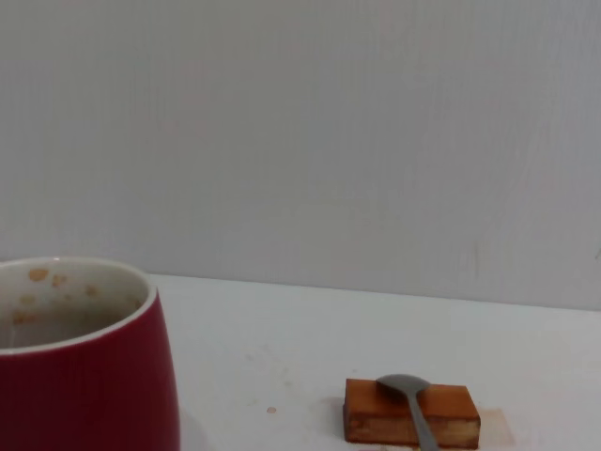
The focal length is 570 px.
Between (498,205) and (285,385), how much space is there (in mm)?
208

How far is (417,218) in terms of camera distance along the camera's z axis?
420 millimetres

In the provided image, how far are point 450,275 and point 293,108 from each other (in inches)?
6.77

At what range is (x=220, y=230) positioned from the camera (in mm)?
436

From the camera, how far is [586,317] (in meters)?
0.422

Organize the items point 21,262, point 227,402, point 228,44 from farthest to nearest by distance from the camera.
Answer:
point 228,44, point 227,402, point 21,262

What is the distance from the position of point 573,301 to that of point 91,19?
0.400m

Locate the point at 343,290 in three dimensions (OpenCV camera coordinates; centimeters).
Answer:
(2.8, 5.0, 44.1)

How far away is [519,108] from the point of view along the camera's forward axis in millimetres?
389

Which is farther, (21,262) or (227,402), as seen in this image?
(227,402)

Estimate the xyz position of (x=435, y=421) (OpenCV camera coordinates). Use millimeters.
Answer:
(59, 90, 264)

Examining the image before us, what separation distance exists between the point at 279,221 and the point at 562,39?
0.747 feet

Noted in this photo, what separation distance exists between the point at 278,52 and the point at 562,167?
0.212 meters

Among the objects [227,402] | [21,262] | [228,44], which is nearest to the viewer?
[21,262]

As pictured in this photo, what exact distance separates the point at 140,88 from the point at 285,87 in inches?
4.06

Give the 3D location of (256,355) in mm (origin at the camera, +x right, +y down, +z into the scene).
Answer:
(-30, 77, 341)

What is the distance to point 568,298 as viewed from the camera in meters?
0.431

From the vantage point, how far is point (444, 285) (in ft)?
1.430

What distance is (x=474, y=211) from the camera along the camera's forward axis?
41.6 cm

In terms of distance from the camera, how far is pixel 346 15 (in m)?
0.377

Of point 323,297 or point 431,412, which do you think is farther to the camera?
point 323,297

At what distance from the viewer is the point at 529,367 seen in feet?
1.137

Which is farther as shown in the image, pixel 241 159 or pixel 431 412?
pixel 241 159
